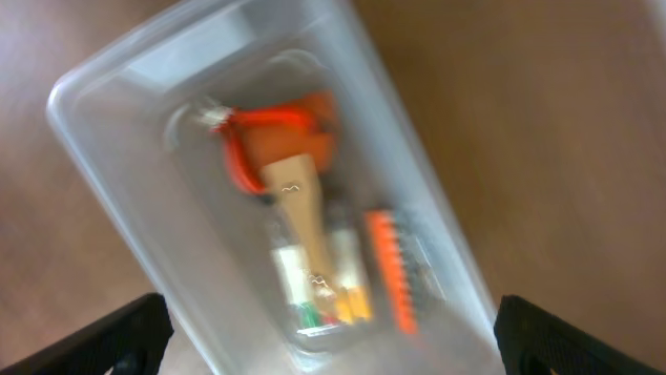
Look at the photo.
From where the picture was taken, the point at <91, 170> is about 0.304 meters away.
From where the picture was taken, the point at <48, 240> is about 0.312 meters away.
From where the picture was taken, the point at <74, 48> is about 0.294 meters away.
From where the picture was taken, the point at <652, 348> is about 0.371 meters away.
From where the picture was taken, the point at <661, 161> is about 0.348 meters away.
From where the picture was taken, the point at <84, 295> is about 0.321 meters away.
